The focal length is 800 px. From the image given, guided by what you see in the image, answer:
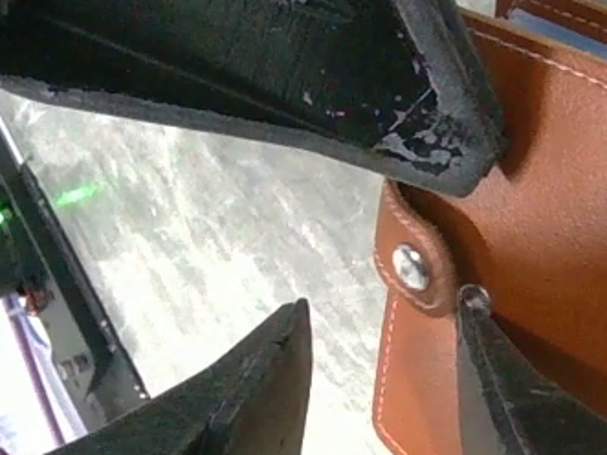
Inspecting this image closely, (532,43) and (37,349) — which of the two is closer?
(532,43)

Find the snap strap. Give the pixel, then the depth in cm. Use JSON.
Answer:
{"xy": [428, 244], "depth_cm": 14.5}

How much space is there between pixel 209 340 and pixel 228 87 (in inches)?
8.23

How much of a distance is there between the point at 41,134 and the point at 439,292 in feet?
1.046

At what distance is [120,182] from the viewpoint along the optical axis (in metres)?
0.347

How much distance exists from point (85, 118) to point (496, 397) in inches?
11.56

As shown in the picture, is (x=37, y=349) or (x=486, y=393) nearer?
(x=486, y=393)

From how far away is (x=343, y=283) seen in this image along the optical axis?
225mm

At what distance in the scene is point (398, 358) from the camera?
166mm

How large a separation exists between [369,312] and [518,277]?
0.285 feet

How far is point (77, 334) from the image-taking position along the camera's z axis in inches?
17.17

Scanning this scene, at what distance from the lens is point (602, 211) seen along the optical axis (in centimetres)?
11.7

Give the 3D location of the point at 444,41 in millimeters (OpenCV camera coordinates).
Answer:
(20, -27, 112)

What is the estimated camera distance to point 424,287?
0.490 ft

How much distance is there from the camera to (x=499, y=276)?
0.451ft

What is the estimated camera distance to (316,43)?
4.58 inches

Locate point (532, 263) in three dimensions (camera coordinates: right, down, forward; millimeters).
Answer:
(39, 6, 131)

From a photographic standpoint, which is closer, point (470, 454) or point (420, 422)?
point (470, 454)
